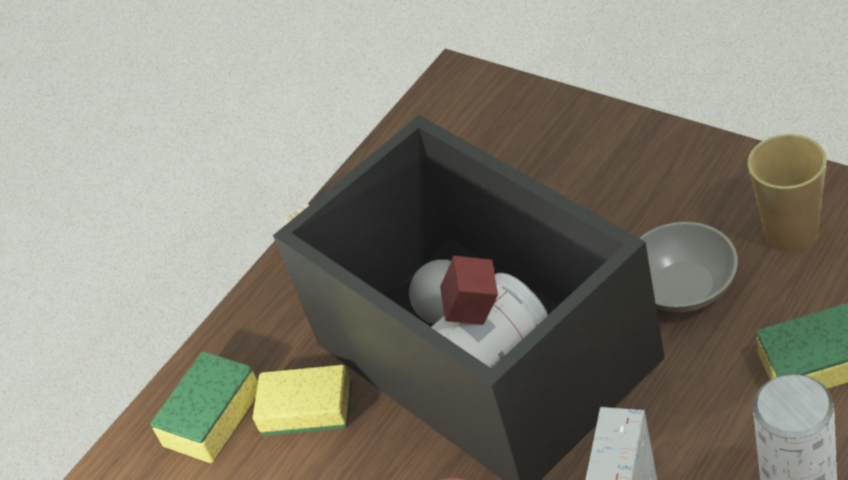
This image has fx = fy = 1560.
Measured in 3D, the distance from the sponge at (206, 406) to the cup at (788, 205) is 2.0 feet.
The distance separating the bowl at (689, 265) and the block at (468, 290) is roughly 0.9 feet.
The range from the camera to the block at (468, 290) is 4.8 feet.
The distance between the lens and the cup at (788, 205) is 5.0 feet.
When pixel (150, 118) and the sponge at (206, 406) are compared by distance to the camera, the closer is the sponge at (206, 406).
The bowl at (689, 265) lies at roughly 5.2 feet from the camera.
